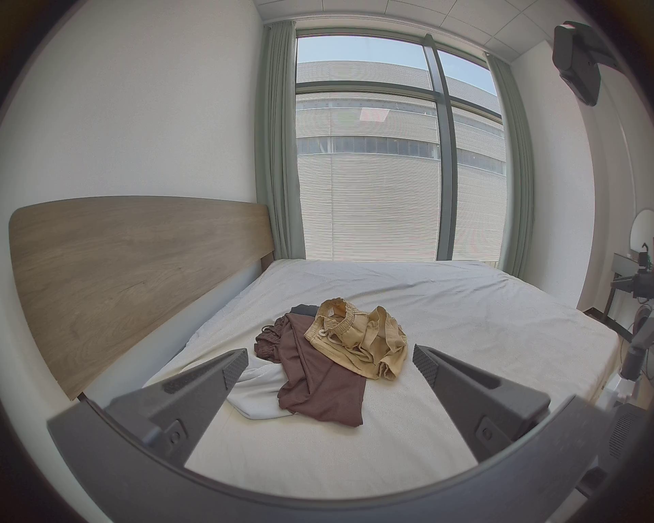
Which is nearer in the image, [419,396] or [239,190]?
[419,396]

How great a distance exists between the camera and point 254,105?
1126mm

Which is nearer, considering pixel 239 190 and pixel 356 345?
pixel 356 345

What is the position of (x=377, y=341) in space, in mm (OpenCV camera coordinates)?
(142, 221, 459)

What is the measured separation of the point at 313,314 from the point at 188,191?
2.376ft

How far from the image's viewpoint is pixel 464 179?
132.3 centimetres

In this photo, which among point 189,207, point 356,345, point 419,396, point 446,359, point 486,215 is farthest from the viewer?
point 486,215

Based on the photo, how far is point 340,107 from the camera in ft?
4.267

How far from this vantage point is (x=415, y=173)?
56.66 inches

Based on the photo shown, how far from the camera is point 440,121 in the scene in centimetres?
125.3

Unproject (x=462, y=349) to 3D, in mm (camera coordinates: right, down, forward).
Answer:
(432, 279, 441)

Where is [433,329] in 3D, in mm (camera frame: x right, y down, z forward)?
(388, 245, 560)

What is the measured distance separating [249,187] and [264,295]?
87.5 cm

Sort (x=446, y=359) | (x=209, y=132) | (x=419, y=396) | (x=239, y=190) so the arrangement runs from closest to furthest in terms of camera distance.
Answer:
1. (x=446, y=359)
2. (x=419, y=396)
3. (x=209, y=132)
4. (x=239, y=190)

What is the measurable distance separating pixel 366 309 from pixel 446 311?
0.353 meters

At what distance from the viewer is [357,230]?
1.579m

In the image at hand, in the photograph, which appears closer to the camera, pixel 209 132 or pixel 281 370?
pixel 281 370

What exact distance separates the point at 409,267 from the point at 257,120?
172.3cm

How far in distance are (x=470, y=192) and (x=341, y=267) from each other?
146.3cm

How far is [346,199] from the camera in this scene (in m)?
1.518

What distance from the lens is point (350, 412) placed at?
0.288m

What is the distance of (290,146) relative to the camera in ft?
4.008

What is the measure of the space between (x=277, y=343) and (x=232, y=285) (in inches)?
23.67
